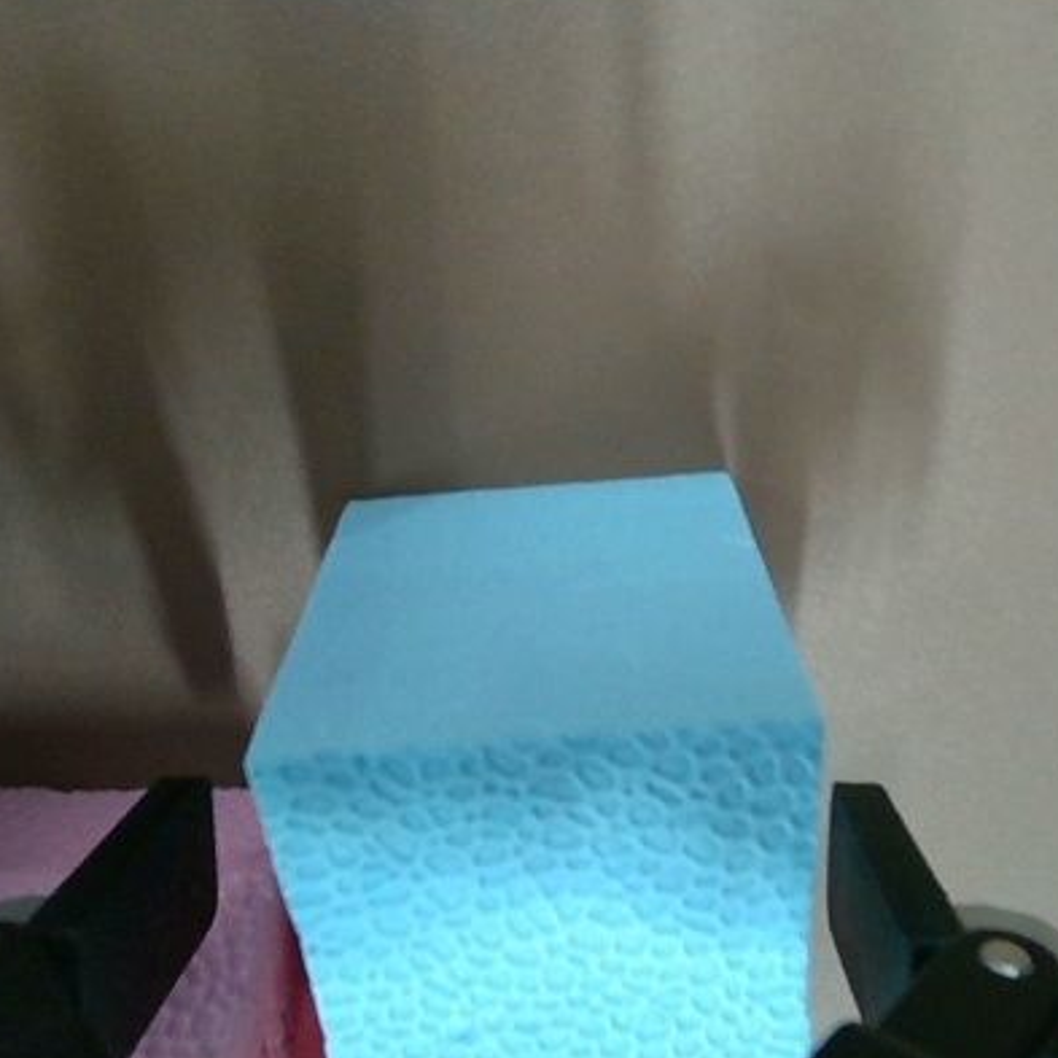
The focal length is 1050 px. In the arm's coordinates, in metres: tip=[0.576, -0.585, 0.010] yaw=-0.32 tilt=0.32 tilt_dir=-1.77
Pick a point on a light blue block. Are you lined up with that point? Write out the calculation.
Light blue block: at (539, 703)
Where the gripper would land: (522, 767)
Gap right in the picture: about 0.005 m
Gap up in the picture: about 0.051 m
Picture right, in the arm's axes = (cos(yaw), sin(yaw)) = (cos(-0.32), sin(-0.32)) = (0.949, -0.315)
Picture up, in the arm's axes = (-sin(yaw), cos(yaw)) = (0.315, 0.949)
Move = gap right * picture right + gap up * picture up = 0.005 * (0.949, -0.315) + 0.051 * (0.315, 0.949) = (0.021, 0.047) m
Target = tip + move = (0.576, -0.585) + (0.021, 0.047) = (0.597, -0.538) m
Distance to move = sqrt(0.021^2 + 0.047^2) = 0.051 m
Lined up (within 0.02 m)? 0.051 >= 0.02, so no
